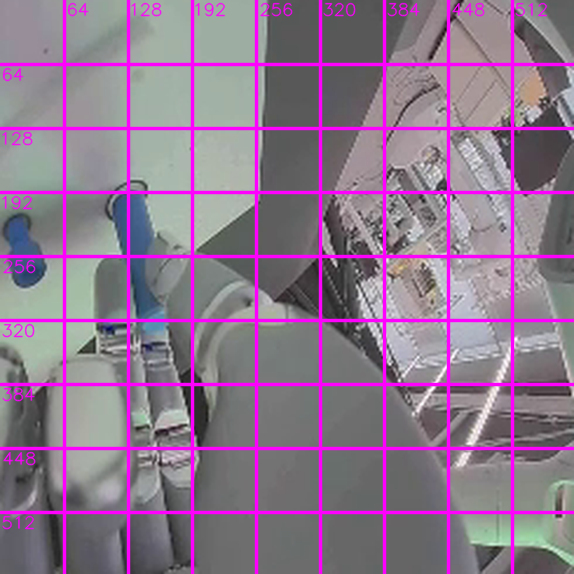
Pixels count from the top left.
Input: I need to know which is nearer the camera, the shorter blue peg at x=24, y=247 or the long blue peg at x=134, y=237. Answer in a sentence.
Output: When the shorter blue peg at x=24, y=247 and the long blue peg at x=134, y=237 are compared by distance to the camera, the closer is the shorter blue peg.
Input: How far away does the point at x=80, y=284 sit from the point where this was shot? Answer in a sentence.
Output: The point at x=80, y=284 appears at a camera distance of 15.3 cm.
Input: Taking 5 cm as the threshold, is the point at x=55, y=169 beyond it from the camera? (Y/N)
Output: Y
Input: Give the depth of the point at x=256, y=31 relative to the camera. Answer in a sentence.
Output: From where the picture was taken, the point at x=256, y=31 is about 12.3 cm away.
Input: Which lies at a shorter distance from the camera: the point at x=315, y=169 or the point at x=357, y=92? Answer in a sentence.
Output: Out of the point at x=315, y=169 and the point at x=357, y=92, closest to the camera is the point at x=357, y=92.
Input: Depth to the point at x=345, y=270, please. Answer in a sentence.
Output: The depth of the point at x=345, y=270 is 68.6 cm.
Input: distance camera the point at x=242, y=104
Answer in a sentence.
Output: In this image, the depth of the point at x=242, y=104 is roughly 15.3 cm.
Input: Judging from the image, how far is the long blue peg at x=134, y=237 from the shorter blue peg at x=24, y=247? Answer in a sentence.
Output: The Euclidean distance from the long blue peg at x=134, y=237 to the shorter blue peg at x=24, y=247 measures 4.4 cm.
